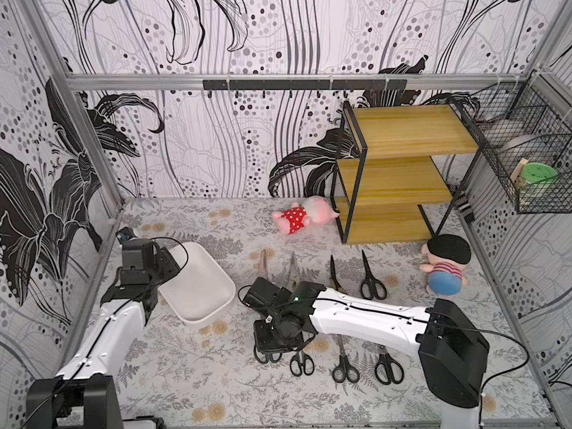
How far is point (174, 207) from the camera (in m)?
1.224
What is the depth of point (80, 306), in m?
1.042
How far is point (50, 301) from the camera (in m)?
0.917
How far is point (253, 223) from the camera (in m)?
1.174
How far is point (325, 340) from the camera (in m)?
0.919
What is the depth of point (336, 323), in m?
0.571
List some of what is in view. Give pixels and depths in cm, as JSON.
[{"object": "pink plush pig toy", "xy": [316, 209], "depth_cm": 111.8}]
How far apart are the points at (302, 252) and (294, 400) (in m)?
0.426
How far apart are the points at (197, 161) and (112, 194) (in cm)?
31.7
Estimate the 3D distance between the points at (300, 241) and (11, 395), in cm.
80.8
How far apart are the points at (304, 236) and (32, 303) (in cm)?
73.8
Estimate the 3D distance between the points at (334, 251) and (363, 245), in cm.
9.7
